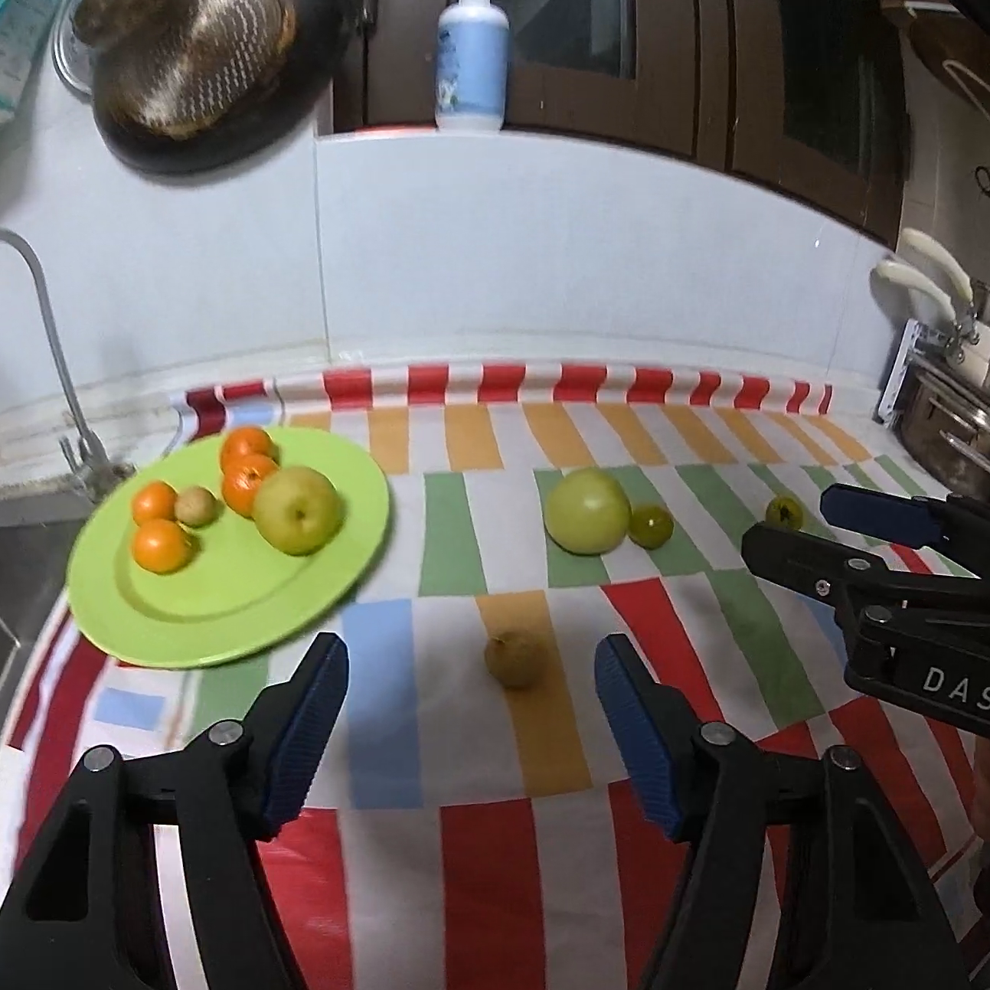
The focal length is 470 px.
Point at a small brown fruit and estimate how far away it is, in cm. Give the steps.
Location: (515, 658)
Edge pixels: (516, 627), (516, 690)
Span in the image = 690 - 627 = 63 px
Physical span ~ 2.8 cm
Distance = focal length * physical span / span in the image = 470 * 2.8 / 63 = 20.9 cm
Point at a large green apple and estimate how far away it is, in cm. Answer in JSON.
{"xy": [588, 511], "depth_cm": 24.7}
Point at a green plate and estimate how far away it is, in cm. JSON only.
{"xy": [223, 612], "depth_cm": 22.2}
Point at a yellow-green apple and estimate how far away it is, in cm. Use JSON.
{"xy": [295, 508], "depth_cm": 23.8}
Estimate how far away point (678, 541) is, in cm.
28.2
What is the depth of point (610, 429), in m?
0.394
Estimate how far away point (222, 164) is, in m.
0.260
